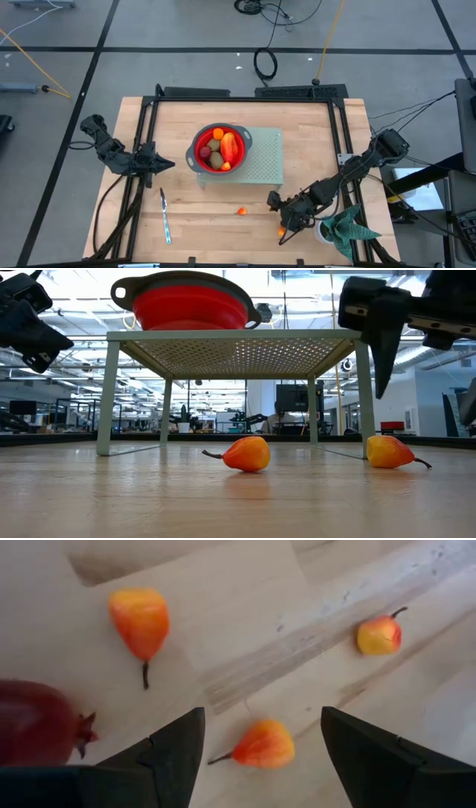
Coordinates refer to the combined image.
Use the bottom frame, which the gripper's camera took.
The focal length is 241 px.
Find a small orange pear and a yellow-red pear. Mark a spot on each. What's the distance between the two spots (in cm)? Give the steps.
Small orange pear: pixel (262, 744), depth ≈ 13.7 cm
Yellow-red pear: pixel (379, 634), depth ≈ 17.0 cm
Offset in the image plane ≈ 11.1 cm
Depth offset = 17.0 − 13.7 = 3.3 cm
Straight-line distance = √(offset in the image plane² + depth offset²) = √(11.1² + 3.3²) = 11.6 cm
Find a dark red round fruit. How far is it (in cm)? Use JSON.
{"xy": [33, 722], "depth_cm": 8.6}
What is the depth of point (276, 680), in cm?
16.4
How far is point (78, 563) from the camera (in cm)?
11.5
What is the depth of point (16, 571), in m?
0.107
